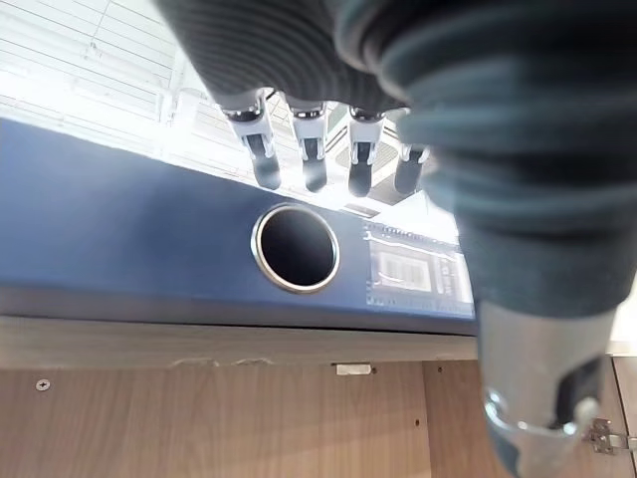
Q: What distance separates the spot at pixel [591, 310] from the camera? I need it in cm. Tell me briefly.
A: The estimated depth of the spot at pixel [591, 310] from the camera is 6 cm.
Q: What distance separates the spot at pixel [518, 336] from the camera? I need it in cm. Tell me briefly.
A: The estimated depth of the spot at pixel [518, 336] from the camera is 7 cm.
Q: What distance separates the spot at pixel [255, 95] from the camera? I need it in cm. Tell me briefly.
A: The estimated depth of the spot at pixel [255, 95] from the camera is 9 cm.
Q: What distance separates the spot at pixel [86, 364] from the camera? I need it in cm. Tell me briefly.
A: The estimated depth of the spot at pixel [86, 364] from the camera is 8 cm.
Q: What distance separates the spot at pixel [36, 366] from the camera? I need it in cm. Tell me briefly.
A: The estimated depth of the spot at pixel [36, 366] from the camera is 8 cm.
